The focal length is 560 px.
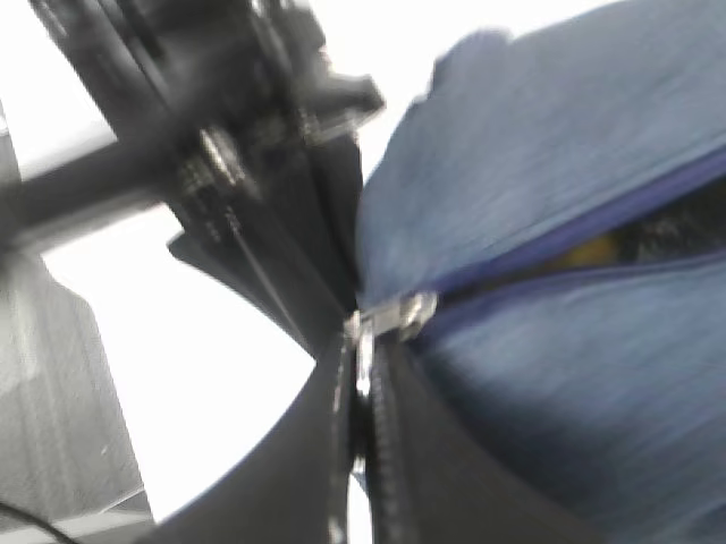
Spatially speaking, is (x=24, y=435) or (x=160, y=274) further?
(x=24, y=435)

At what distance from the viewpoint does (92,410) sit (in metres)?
1.219

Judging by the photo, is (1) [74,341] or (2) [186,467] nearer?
(2) [186,467]

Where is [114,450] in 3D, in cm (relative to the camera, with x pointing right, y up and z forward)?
(-52.2, -41.4, 116.5)

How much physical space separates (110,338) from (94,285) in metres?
0.046

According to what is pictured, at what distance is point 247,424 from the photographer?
32.4 centimetres

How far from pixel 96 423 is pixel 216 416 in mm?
1035

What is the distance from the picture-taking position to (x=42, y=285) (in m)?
1.438

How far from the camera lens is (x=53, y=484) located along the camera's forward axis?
114.5cm

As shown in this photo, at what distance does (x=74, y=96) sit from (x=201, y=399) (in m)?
0.328

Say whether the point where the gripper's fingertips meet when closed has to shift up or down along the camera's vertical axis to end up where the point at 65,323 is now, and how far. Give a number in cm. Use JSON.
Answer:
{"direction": "down", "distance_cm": 15.0}

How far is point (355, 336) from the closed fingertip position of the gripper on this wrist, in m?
0.012

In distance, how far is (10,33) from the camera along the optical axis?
0.576 metres

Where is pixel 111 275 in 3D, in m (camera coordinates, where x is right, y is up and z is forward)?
(-0.179, -0.017, 0.394)

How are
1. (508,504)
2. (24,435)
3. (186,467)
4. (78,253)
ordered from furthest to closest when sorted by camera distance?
(24,435)
(78,253)
(186,467)
(508,504)

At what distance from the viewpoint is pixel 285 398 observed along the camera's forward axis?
329 mm

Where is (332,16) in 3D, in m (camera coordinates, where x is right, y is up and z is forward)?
(-0.030, 0.215, 0.511)

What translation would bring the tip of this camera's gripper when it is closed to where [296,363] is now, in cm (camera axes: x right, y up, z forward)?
(-4.1, -4.3, 21.8)

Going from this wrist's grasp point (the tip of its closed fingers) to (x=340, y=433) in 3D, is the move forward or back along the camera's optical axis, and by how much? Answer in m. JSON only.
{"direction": "back", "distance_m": 0.041}

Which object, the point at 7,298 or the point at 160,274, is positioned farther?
the point at 7,298

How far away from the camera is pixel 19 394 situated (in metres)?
1.267

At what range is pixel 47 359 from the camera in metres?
1.307

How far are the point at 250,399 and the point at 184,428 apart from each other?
0.135 ft

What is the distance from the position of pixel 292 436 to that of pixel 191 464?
271 millimetres

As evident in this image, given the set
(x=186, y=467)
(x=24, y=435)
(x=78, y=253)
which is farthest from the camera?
(x=24, y=435)

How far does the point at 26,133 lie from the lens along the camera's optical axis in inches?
19.27

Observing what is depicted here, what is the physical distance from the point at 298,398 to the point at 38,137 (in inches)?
19.46
